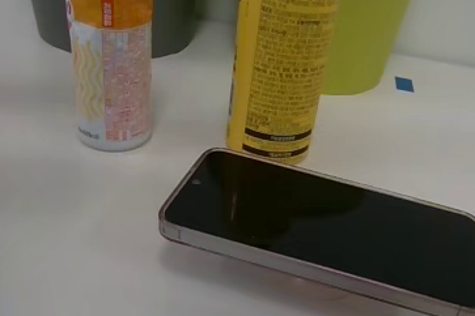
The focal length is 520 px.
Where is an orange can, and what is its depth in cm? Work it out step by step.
Location: (110, 37)
Edge pixels: (71, 40), (151, 40)
Apparent size = 151 - 71 = 80 px
True size ≈ 4.9 cm
Depth = focal length · true size / apparent size = 520 · 4.9 / 80 = 31.9 cm
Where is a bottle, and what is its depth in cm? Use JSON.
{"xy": [291, 5], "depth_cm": 30.3}
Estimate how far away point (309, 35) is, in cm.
31.6
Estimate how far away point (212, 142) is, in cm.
39.1
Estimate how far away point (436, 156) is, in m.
0.43
